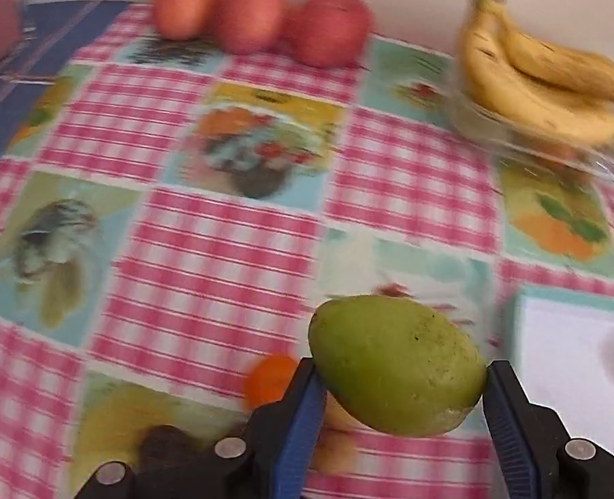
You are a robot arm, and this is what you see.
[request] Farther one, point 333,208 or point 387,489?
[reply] point 333,208
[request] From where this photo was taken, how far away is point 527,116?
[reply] 10.3in
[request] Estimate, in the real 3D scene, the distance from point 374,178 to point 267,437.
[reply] 9.2in
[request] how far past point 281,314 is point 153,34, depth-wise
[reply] 5.4in
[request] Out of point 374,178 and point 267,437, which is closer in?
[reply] point 267,437
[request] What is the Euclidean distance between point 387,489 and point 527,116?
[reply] 10.4in
